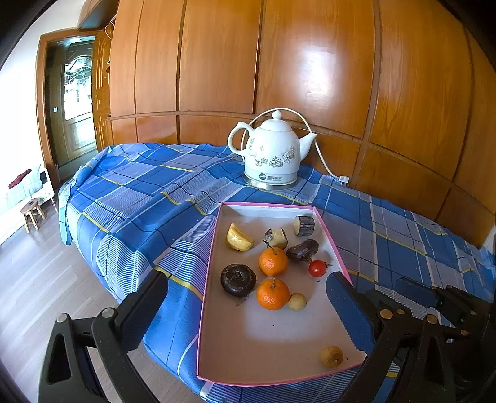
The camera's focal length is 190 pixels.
If the dark round fruit at x=238, y=279 and the white floral electric kettle at x=274, y=151 were towed in a line straight toward the camera, would the white floral electric kettle at x=274, y=151 be in front? No
If columns are counted from the image's right edge, is the small red tomato at x=317, y=267's column number minus the dark round fruit at x=238, y=279's positive or negative? Negative
Turn the image a quarter turn anticlockwise: which of the white floral electric kettle at x=274, y=151 or the small pale round fruit at x=297, y=303 is then nearer the right-hand edge? The small pale round fruit
If this photo were printed on thin paper and viewed through the back against a light, would the small red tomato at x=317, y=267 appear to the left or right of the dark round fruit at x=238, y=279? Left
